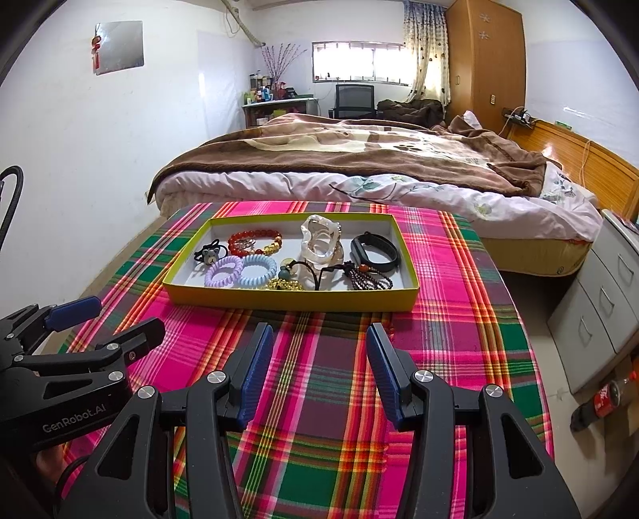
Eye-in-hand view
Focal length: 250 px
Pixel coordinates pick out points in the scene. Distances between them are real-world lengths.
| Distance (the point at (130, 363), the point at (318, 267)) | 20.6 cm |
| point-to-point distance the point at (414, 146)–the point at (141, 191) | 164.7 cm |
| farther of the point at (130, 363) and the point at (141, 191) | The point at (141, 191) |
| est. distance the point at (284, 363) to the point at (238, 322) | 7.0 cm |
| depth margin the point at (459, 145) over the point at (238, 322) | 100.3 cm |
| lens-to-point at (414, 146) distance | 106.8 cm |
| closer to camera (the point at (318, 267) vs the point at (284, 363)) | The point at (284, 363) |
